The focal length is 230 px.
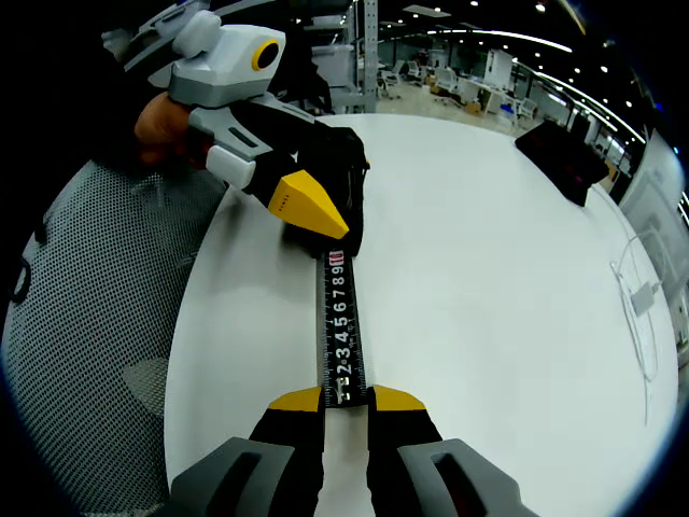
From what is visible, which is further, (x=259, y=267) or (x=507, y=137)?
(x=507, y=137)

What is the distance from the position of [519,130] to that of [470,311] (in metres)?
4.515

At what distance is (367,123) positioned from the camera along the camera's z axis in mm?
376

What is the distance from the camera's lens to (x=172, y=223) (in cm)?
19.0

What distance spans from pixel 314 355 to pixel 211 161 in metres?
0.142

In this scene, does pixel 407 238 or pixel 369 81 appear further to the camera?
pixel 369 81

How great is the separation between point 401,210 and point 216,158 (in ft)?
0.556

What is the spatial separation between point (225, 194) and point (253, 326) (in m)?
0.191

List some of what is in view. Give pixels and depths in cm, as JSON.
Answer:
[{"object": "blade", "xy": [339, 324], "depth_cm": 13.1}]

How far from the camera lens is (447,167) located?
270mm

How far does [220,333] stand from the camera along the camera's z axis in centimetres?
14.7

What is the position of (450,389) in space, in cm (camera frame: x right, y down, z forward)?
(6.7, 7.4, 12.4)

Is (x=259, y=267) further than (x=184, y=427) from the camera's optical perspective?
Yes

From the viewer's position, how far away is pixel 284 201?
0.423ft

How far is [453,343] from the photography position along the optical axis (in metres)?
0.141

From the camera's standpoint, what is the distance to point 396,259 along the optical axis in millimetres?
182

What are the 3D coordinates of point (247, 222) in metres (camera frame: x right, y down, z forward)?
(-0.103, -0.054, 0.214)

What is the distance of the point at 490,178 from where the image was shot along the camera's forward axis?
266 mm
